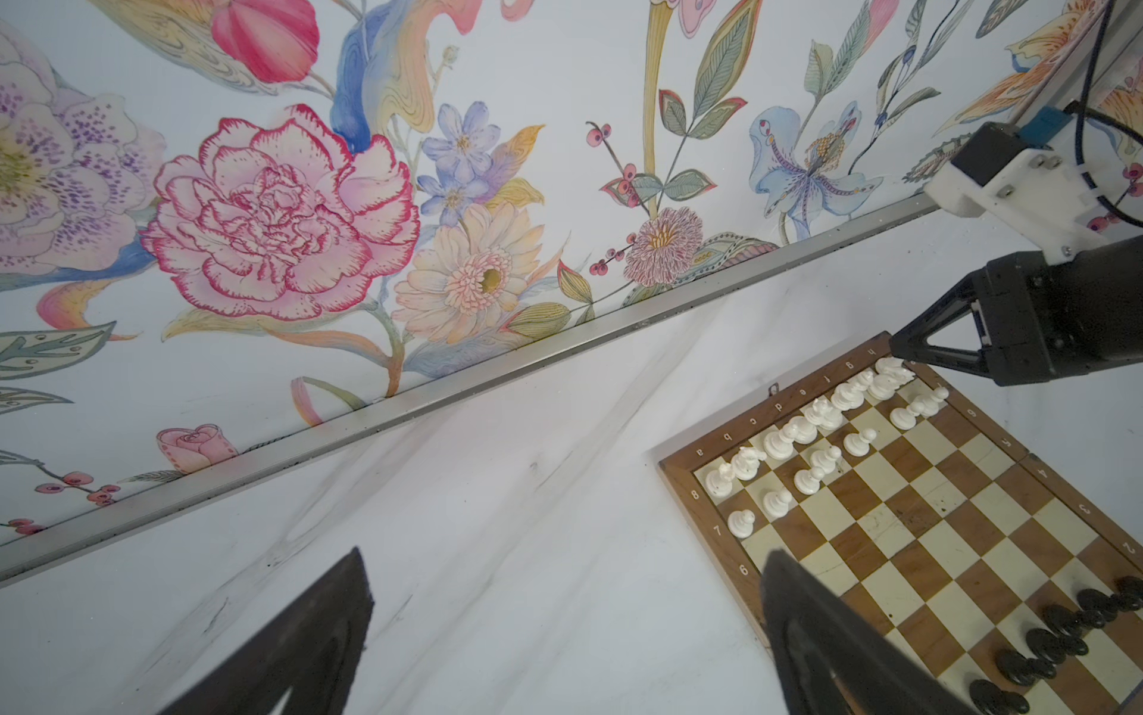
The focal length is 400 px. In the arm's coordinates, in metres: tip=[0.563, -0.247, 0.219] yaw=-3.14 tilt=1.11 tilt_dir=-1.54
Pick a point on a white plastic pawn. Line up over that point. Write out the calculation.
White plastic pawn: pixel (807, 480)
Spot straight below the gripper: (581, 638)
Gap right in the picture ≈ 0.163 m
Gap up in the picture ≈ 0.085 m
Picture right, in the arm's axes = (cos(yaw), sin(yaw)) = (cos(-3.14), sin(-3.14)) = (-1.000, -0.002)
Picture up, in the arm's axes = (-sin(yaw), cos(yaw)) = (0.002, -1.000)
Move = gap right × picture right + gap up × picture up = 0.163 × (-1.000, -0.002) + 0.085 × (0.002, -1.000) = (-0.163, -0.085) m
Target = tip + move = (0.563, -0.247) + (-0.163, -0.085) = (0.400, -0.332) m
Distance to move = √((-0.163)² + (-0.085)²) = 0.184 m
Already lined up (within 0.02 m)? 0.184 ≥ 0.02, so no
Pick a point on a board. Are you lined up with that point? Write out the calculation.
Board: pixel (946, 532)
Spot straight below the gripper: (581, 638)
Gap right in the picture ≈ 0.243 m
Gap up in the picture ≈ 0.052 m
Picture right, in the arm's axes = (cos(yaw), sin(yaw)) = (cos(-3.14), sin(-3.14)) = (-1.000, -0.002)
Picture up, in the arm's axes = (-sin(yaw), cos(yaw)) = (0.002, -1.000)
Move = gap right × picture right + gap up × picture up = 0.243 × (-1.000, -0.002) + 0.052 × (0.002, -1.000) = (-0.243, -0.052) m
Target = tip + move = (0.563, -0.247) + (-0.243, -0.052) = (0.320, -0.299) m
Distance to move = √((-0.243)² + (-0.052)²) = 0.249 m
Lined up (within 0.02 m)? 0.249 ≥ 0.02, so no
